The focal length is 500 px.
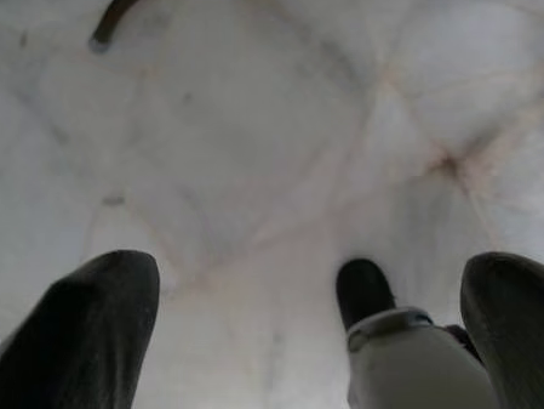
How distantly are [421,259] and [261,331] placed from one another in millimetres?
230

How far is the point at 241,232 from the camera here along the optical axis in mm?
659

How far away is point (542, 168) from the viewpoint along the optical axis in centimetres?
61.3

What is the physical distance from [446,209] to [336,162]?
0.152m

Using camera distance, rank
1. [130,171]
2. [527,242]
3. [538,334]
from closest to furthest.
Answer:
1. [538,334]
2. [527,242]
3. [130,171]

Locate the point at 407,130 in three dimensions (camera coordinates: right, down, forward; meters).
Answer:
(0.174, -0.094, 0.637)

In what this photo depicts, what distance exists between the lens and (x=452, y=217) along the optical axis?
0.623 meters

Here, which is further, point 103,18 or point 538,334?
point 103,18

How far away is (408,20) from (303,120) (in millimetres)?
185

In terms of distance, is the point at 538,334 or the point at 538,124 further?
the point at 538,124

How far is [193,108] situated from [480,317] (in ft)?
2.026

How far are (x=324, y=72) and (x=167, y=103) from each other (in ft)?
0.701

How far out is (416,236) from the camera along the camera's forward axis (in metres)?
0.628

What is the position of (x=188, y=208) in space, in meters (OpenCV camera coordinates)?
(-0.113, 0.005, 0.670)

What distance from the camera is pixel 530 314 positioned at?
7.5 cm

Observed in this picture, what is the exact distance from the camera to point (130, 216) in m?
0.681

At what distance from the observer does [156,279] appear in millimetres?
104

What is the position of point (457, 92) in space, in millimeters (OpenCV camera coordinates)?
(235, -141, 632)

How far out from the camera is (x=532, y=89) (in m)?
0.620

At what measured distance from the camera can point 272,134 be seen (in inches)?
25.95

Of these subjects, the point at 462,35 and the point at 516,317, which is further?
the point at 462,35

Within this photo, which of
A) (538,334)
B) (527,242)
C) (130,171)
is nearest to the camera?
(538,334)

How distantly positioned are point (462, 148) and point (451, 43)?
13.5cm
